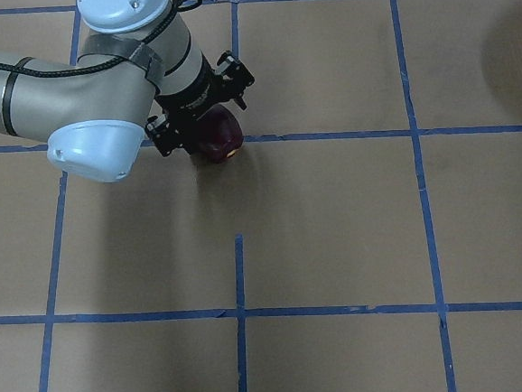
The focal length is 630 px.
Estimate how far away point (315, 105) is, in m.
0.900
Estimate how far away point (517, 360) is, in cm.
74.5
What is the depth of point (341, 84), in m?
0.909
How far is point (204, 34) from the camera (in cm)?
95.8
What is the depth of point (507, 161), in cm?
85.0
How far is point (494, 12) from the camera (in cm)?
94.7
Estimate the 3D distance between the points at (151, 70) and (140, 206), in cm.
33.0
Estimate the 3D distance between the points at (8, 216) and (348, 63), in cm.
52.6
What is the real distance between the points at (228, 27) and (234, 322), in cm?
43.8
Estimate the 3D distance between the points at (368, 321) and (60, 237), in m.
0.410
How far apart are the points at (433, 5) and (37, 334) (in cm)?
72.9
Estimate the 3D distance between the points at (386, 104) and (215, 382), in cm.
44.3
